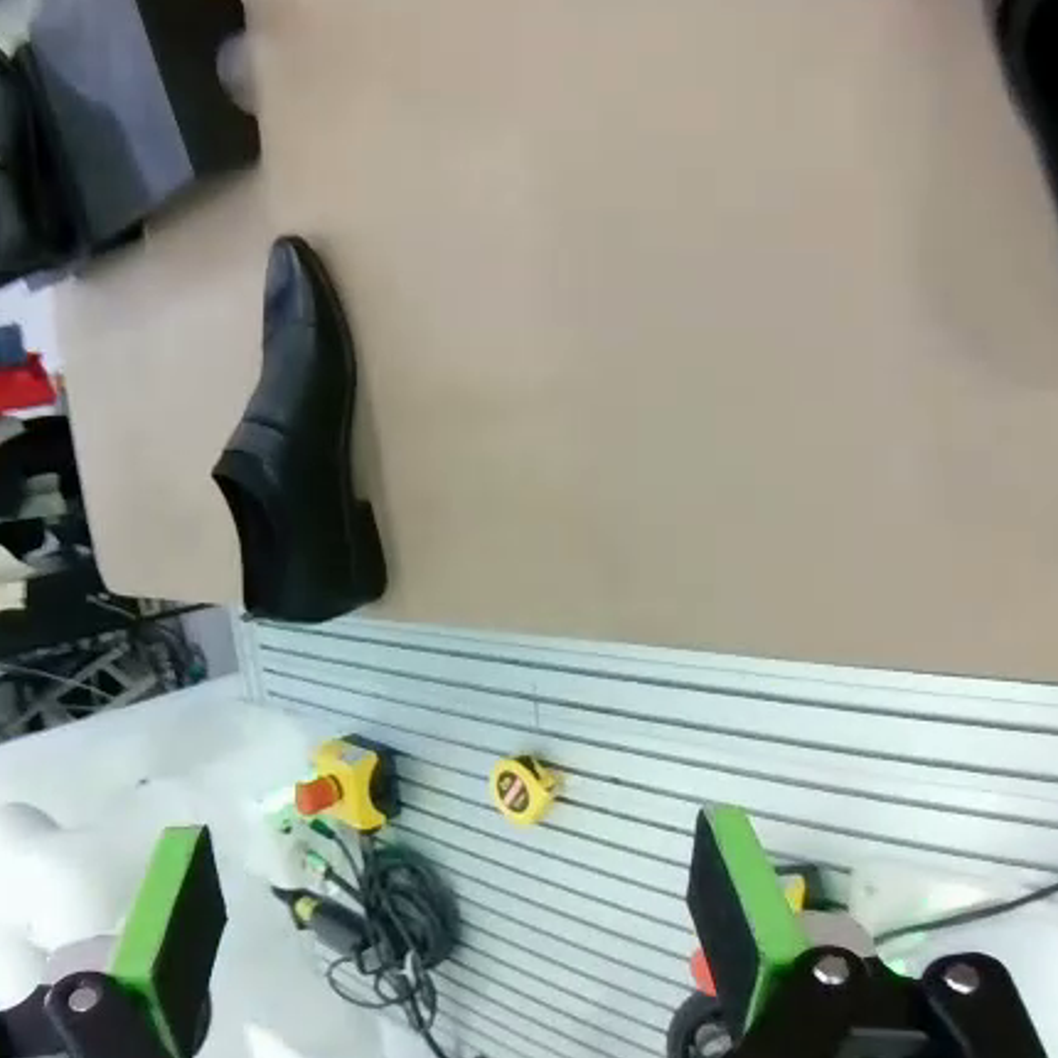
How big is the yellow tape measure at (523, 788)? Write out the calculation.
Actual span ≈ 6.0 cm
Opposite edges: (498, 763), (545, 810)
Span in the image = √((545 − 498)² + (810 − 763)²) = 66 px
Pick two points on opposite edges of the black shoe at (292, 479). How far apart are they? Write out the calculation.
Actual span ≈ 23.6 cm
Opposite edges: (265, 297), (313, 621)
Span in the image = √((313 − 265)² + (621 − 297)²) = 328 px
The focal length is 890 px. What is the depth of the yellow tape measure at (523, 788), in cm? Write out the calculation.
Depth = focal length × actual span ÷ span in the image = 890 × 6.0 ÷ 66 = 80.9 cm
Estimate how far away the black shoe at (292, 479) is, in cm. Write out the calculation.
Depth = focal length × actual span ÷ span in the image = 890 × 23.6 ÷ 328 = 64.0 cm
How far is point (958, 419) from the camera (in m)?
0.326
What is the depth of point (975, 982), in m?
0.087
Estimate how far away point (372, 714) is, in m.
0.945
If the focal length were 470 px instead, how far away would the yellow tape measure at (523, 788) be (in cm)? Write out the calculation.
Depth = focal length × actual span ÷ span in the image = 470 × 6.0 ÷ 66 = 42.7 cm
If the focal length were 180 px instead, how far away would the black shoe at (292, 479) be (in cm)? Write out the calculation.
Depth = focal length × actual span ÷ span in the image = 180 × 23.6 ÷ 328 = 13.0 cm
